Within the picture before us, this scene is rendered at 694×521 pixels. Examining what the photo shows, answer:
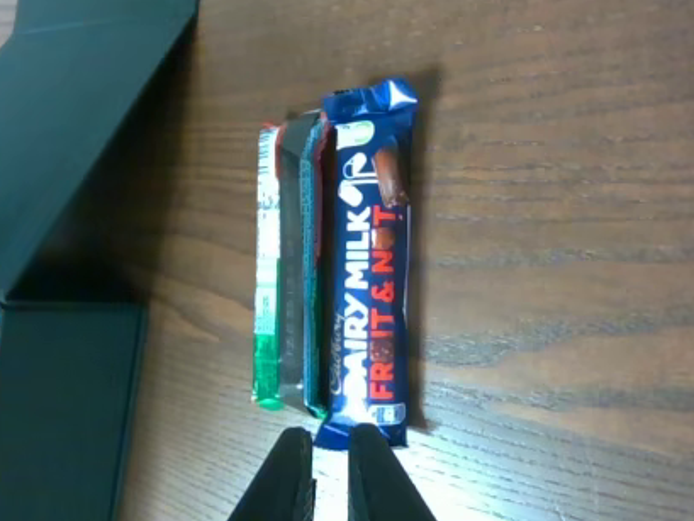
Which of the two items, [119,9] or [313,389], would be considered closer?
[313,389]

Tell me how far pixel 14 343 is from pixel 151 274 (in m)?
0.08

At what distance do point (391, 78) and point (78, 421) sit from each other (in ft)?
0.75

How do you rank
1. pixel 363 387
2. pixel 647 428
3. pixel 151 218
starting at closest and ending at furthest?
pixel 647 428
pixel 363 387
pixel 151 218

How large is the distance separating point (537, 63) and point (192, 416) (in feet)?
0.75

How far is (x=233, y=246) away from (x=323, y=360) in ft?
0.27

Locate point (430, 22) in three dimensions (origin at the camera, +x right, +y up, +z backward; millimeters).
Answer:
(34, 98, -229)

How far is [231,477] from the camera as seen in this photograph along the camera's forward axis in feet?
0.88

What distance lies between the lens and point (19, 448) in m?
0.26

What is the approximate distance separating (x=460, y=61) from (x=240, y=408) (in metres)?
0.19

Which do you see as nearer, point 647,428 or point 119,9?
point 647,428

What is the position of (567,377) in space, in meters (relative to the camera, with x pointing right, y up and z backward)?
(0.076, -0.040, -0.193)

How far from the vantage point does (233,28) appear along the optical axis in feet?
0.94

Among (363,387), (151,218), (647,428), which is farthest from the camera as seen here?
(151,218)

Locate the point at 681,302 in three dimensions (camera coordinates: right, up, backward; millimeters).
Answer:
(105, -13, -177)

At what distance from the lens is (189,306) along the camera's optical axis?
0.29 m

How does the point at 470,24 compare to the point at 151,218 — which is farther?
the point at 151,218

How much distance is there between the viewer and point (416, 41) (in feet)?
0.76

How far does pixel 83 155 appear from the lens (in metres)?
0.27

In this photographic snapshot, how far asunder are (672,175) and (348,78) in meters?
0.14

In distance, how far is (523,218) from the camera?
0.20 m

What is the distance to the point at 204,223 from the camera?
0.944 ft

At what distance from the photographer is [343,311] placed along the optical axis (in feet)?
0.71
